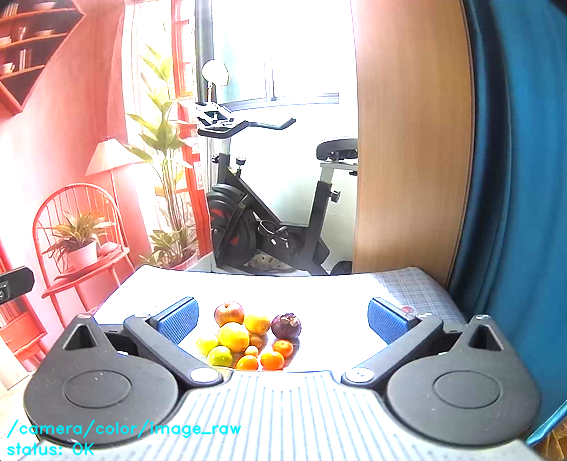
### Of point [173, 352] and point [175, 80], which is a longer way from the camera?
Point [175, 80].

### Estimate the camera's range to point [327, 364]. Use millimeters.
446 mm.

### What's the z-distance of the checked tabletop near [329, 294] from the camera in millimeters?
640 mm.

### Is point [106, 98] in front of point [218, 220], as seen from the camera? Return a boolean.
True

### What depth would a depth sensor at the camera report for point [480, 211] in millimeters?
522 mm.

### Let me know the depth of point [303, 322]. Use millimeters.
556 mm.

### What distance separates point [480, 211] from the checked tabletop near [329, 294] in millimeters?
450 mm.

